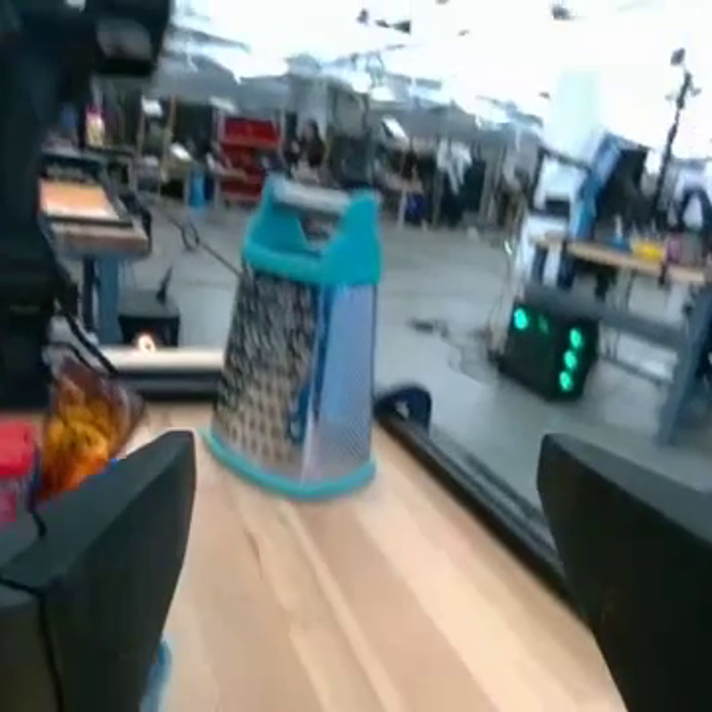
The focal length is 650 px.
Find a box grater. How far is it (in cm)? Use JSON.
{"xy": [307, 339], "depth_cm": 51.5}
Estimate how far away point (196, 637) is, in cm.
36.5
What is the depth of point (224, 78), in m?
4.68
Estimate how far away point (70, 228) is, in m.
1.83
